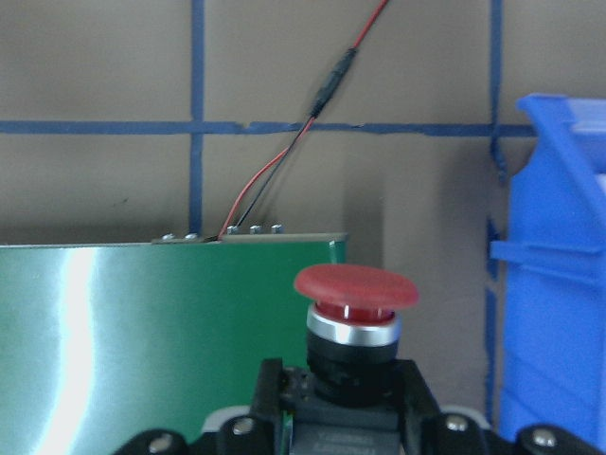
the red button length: 4.1 centimeters.
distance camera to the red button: 14.4 centimeters.
